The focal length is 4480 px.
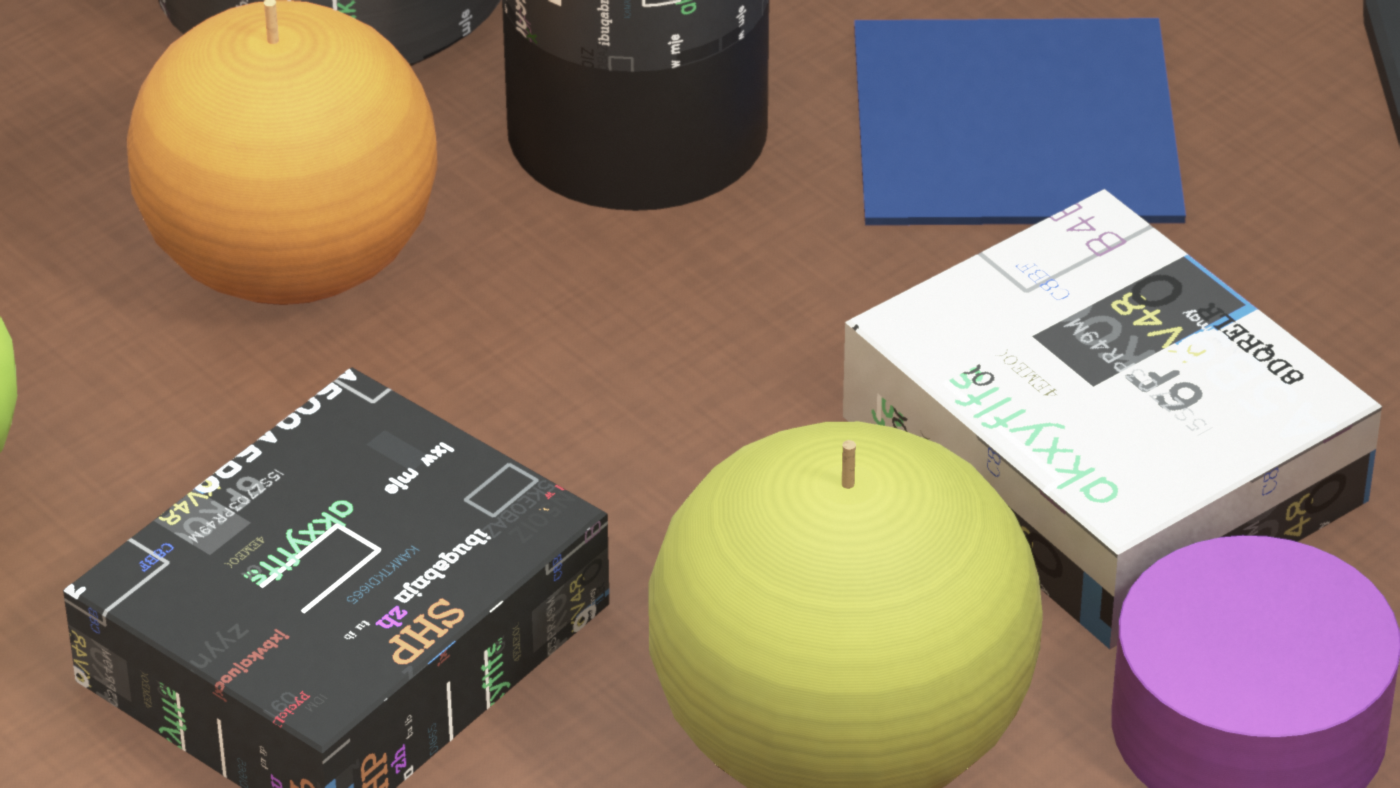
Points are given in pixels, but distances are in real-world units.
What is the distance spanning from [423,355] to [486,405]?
0.021 m

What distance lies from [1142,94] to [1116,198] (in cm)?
3.8

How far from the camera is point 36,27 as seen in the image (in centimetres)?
105.7

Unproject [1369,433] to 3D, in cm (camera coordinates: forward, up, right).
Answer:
(92.1, -0.8, 13.8)

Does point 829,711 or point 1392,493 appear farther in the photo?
point 1392,493

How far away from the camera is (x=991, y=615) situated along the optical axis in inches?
32.95

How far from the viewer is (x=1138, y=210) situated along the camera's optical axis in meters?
1.003

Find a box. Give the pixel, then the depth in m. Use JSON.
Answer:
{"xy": [1114, 401], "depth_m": 0.918}

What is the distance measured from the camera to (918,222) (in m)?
1.003

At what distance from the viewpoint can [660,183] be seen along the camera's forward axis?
3.288ft

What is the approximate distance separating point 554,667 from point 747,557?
0.082m

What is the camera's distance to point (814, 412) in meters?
0.958

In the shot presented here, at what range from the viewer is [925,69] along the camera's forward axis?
104.1 cm

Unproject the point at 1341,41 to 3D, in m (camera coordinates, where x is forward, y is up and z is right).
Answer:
(1.052, 0.083, 0.151)

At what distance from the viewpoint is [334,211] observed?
94.7 cm

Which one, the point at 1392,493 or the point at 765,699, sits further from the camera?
the point at 1392,493

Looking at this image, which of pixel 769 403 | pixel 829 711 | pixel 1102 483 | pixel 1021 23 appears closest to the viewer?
pixel 829 711

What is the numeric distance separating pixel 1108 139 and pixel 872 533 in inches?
8.50

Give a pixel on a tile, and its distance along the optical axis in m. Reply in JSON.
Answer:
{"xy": [1013, 119], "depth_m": 1.027}
